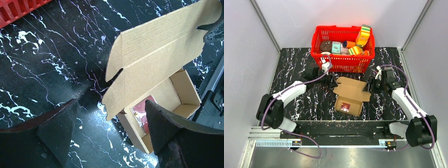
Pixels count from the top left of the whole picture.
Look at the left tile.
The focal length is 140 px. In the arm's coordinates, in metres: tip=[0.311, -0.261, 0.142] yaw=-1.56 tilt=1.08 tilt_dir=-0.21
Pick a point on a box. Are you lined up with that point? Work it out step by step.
Box: pixel (157, 59)
Spot straight below the gripper: (102, 103)
Offset right in the picture ~ 0.088 m
Offset up in the picture ~ 0.071 m
Picture right, in the arm's axes = (cos(yaw), sin(yaw)) = (cos(-1.56), sin(-1.56)) = (0.011, -1.000)
Picture up, in the arm's axes = (-sin(yaw), cos(yaw)) = (1.000, 0.011)
Move = offset right * picture right + offset up * picture up = 0.088 * (0.011, -1.000) + 0.071 * (1.000, 0.011) = (0.072, -0.087) m
New position = tip + move = (0.311, -0.261) + (0.072, -0.087) = (0.383, -0.348) m
Length of the move = sqrt(0.072**2 + (-0.087)**2) = 0.113 m
Lined up (within 0.02 m)? 0.113 >= 0.02, so no
